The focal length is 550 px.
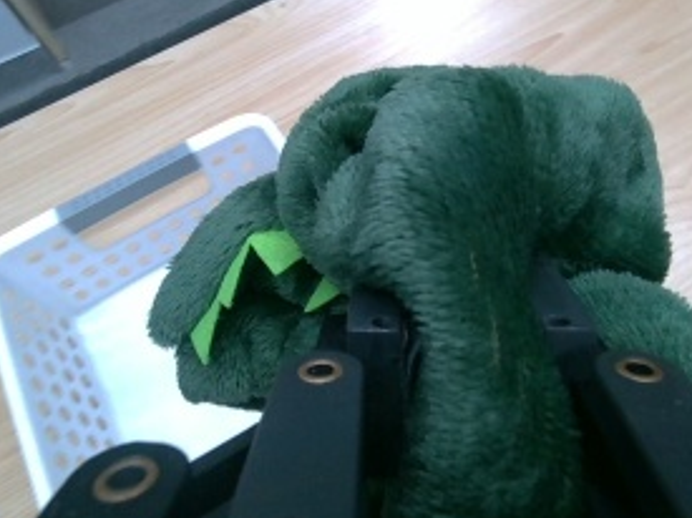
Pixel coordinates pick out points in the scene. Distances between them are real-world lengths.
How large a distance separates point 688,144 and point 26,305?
0.426 meters

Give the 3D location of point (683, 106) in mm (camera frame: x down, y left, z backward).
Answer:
(-110, -243, -373)

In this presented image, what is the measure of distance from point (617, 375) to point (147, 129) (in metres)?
0.424

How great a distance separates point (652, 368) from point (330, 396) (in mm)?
42

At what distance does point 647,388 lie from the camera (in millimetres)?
64

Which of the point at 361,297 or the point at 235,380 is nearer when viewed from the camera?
the point at 361,297

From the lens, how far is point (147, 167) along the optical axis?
12.33 inches

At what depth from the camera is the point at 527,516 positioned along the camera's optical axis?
0.065 metres

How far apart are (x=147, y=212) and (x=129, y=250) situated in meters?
0.027

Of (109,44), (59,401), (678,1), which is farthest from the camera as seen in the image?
(109,44)

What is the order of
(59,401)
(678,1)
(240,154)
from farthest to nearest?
(678,1), (240,154), (59,401)

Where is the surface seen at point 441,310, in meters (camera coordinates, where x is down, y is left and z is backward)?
(0.007, -0.013, -0.073)

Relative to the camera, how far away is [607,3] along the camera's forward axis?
0.429 m

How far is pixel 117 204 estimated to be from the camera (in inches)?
12.37

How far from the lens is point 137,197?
1.045 feet

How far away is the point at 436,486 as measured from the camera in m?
0.069

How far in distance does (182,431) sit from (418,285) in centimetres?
27.7

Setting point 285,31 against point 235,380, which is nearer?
point 235,380

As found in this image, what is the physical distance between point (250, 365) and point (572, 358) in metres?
0.077

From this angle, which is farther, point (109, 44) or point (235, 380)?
point (109, 44)

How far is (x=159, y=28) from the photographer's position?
1331 millimetres

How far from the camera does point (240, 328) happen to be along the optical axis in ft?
0.437

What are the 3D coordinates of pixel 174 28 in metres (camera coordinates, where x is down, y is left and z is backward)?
(-0.547, 0.403, -1.324)
